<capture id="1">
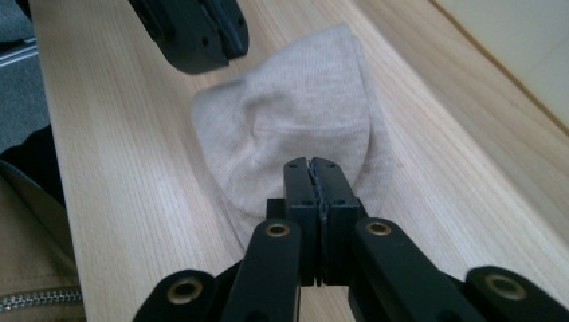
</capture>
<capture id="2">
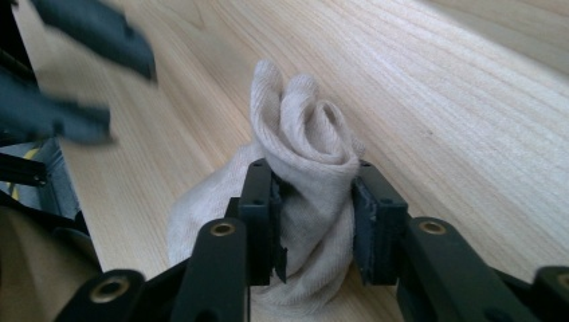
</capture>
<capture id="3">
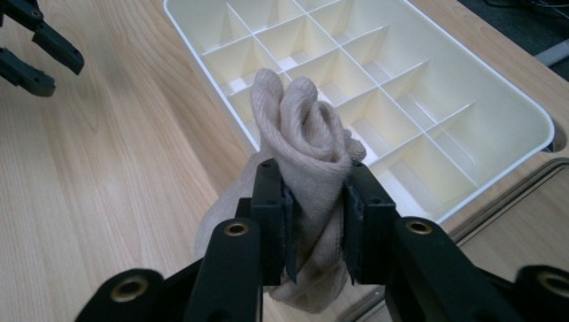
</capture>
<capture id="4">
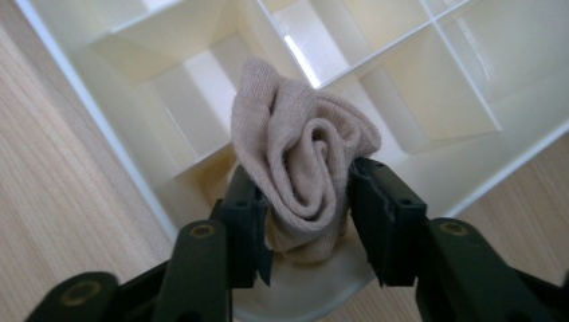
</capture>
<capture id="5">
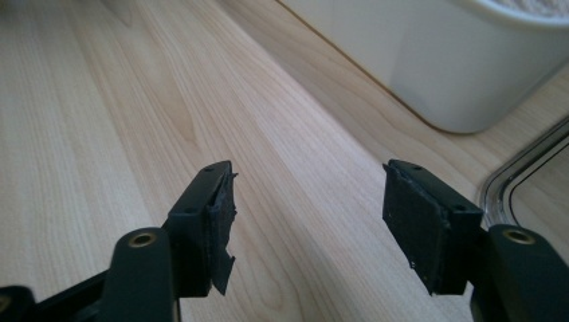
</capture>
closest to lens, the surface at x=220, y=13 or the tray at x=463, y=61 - the tray at x=463, y=61
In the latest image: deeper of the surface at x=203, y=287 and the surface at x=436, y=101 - the surface at x=436, y=101
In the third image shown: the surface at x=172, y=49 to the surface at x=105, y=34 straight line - 3.6 in
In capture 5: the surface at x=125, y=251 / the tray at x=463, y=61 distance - 5.8 in
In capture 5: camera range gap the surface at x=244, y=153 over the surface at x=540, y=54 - 2.3 in
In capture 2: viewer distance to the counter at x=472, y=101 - 4.2 in
